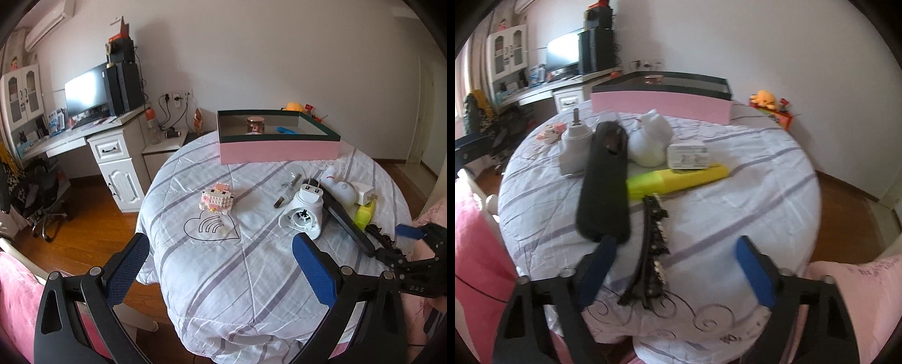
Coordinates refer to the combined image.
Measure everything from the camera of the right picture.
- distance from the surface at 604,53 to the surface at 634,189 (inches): 53.9
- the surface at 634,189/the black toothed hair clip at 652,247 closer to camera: black toothed hair clip at 652,247
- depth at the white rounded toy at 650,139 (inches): 6.3
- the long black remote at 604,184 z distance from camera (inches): 5.1
